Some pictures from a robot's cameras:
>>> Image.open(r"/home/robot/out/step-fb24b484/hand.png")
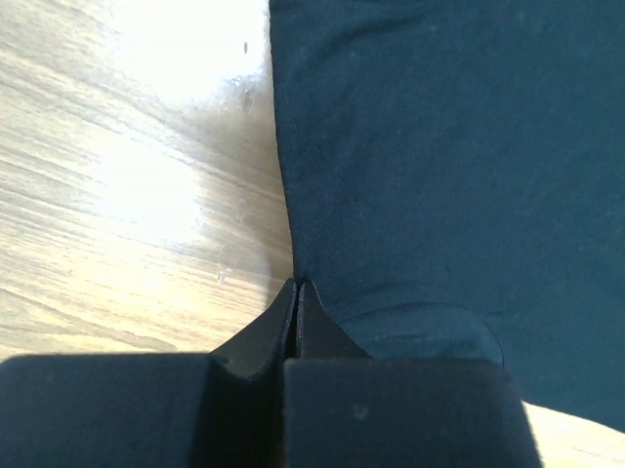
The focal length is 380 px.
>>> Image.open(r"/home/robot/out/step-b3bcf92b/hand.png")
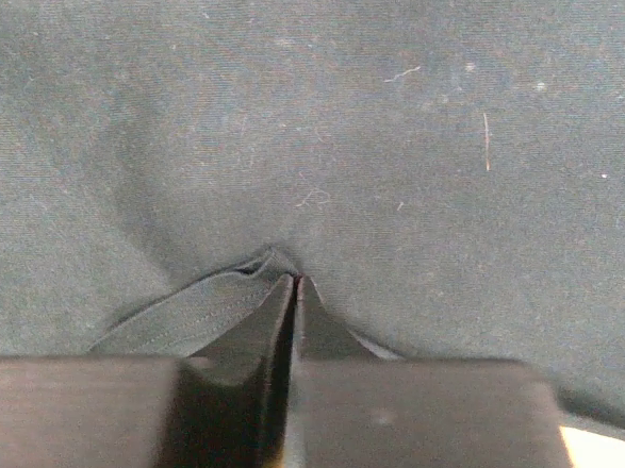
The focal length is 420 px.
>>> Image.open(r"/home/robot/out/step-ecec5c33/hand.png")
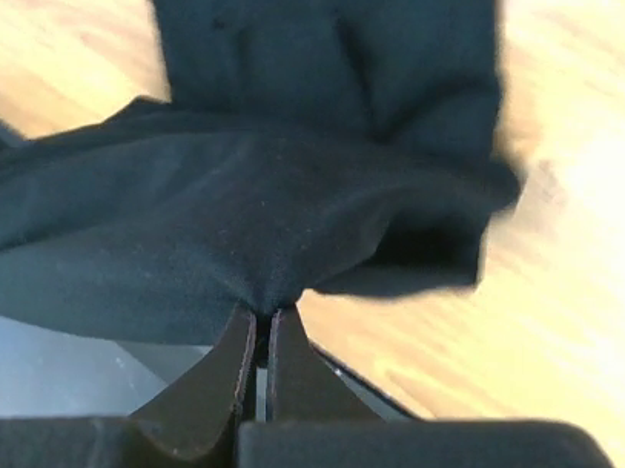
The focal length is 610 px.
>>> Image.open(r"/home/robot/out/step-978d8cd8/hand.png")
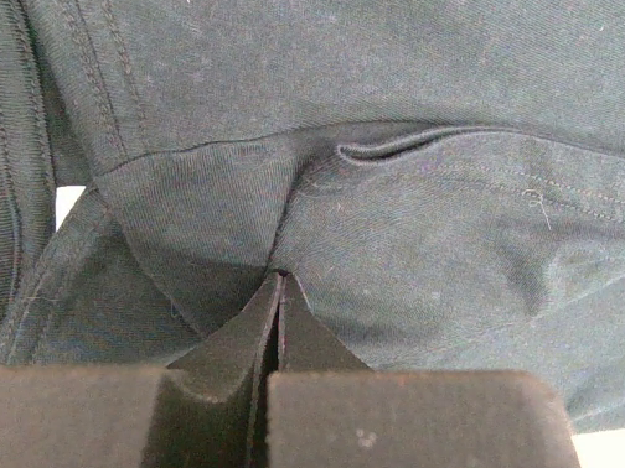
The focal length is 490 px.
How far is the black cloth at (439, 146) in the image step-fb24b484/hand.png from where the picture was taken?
8.4 inches
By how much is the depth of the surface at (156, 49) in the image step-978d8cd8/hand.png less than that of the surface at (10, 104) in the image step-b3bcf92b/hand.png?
0.8 inches
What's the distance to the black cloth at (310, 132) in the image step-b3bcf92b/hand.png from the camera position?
5.3 inches
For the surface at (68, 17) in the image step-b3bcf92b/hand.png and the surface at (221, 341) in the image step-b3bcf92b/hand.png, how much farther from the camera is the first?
1.1 inches
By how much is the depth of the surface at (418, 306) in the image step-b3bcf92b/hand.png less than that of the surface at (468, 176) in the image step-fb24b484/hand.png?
2.3 inches
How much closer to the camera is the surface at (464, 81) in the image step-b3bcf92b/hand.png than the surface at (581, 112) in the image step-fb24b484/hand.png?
3.5 inches
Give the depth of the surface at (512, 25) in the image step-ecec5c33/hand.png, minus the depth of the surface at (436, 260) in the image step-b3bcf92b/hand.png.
5.3 inches
